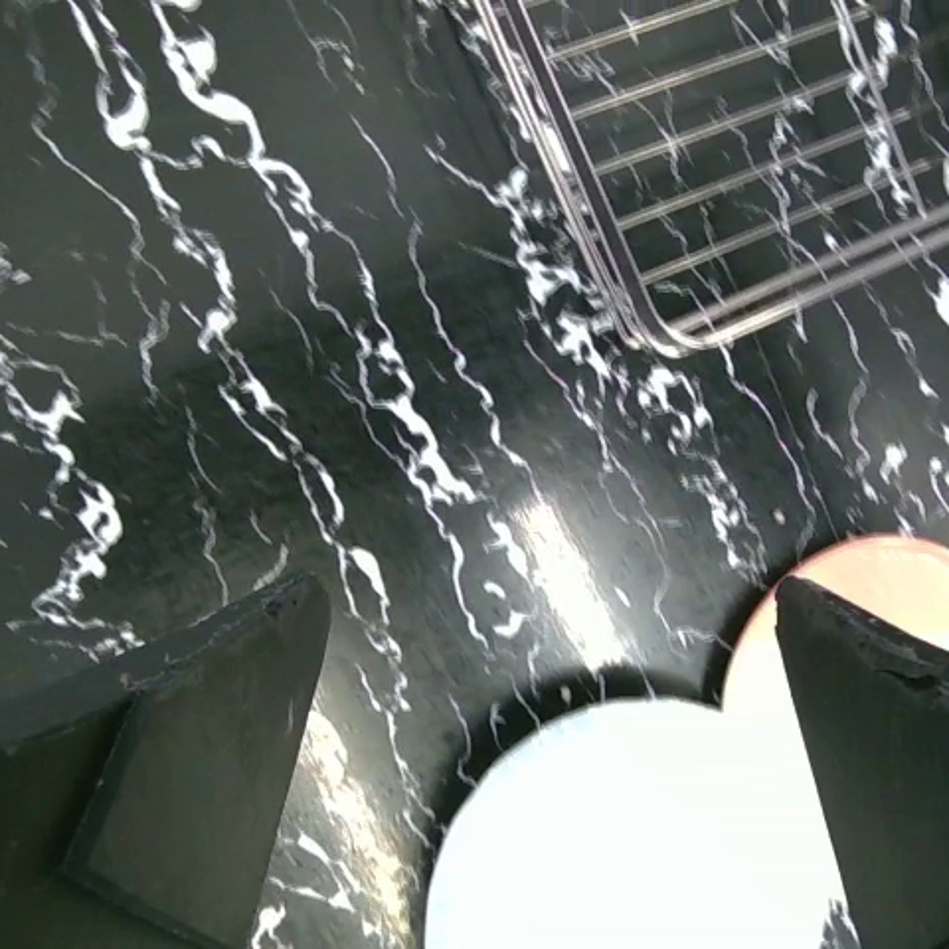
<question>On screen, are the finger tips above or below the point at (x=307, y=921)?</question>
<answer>In the image, the finger tips are above the point at (x=307, y=921).</answer>
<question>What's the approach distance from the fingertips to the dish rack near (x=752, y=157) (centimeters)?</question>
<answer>It's 33.9 cm.</answer>
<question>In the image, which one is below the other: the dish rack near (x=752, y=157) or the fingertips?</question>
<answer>In the image, the fingertips are below the dish rack near (x=752, y=157).</answer>
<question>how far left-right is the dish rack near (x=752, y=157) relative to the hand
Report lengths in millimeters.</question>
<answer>Probably 106 mm right.</answer>
